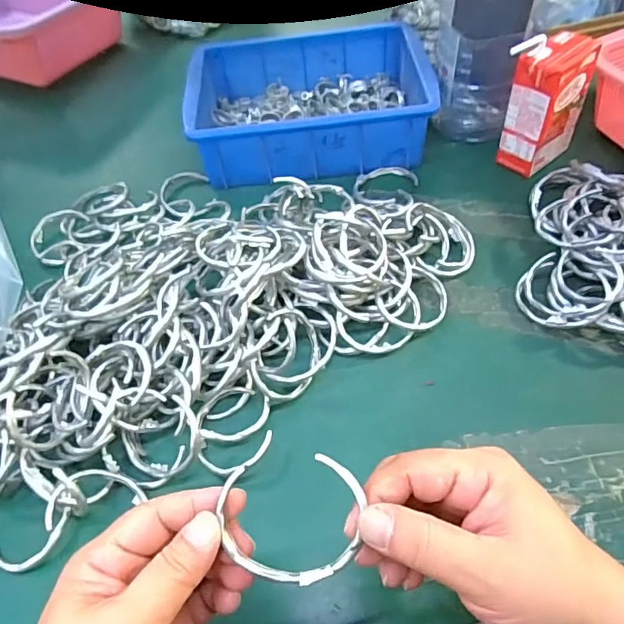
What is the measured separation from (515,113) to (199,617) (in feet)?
1.525

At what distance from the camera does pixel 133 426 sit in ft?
1.145

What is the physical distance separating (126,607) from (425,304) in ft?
0.995

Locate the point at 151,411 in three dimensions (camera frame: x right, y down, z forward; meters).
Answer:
(-0.116, 0.072, 0.367)

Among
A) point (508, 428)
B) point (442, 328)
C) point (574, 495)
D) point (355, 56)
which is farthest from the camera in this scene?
point (355, 56)

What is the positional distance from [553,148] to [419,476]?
0.406 m

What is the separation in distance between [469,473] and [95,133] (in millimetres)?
603

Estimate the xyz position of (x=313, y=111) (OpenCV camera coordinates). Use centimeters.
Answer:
(0.1, -22.0, 55.7)

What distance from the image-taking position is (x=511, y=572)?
19.7 cm

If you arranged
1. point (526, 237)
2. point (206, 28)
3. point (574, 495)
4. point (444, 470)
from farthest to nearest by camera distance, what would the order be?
point (206, 28)
point (526, 237)
point (574, 495)
point (444, 470)

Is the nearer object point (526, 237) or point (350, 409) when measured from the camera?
point (350, 409)

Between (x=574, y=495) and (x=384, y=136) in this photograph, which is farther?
(x=384, y=136)

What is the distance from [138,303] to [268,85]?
0.343 m

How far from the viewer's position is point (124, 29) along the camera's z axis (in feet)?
2.484

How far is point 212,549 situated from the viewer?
0.221 metres

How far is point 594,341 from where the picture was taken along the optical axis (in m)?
0.384

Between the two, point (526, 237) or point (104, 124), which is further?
point (104, 124)

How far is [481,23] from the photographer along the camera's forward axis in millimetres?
488

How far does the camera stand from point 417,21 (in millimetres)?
560

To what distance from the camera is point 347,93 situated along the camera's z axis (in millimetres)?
567

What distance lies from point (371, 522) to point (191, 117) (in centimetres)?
41.1

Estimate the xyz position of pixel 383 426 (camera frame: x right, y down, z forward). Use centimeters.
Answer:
(5.1, 8.2, 36.3)

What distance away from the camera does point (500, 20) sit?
480mm
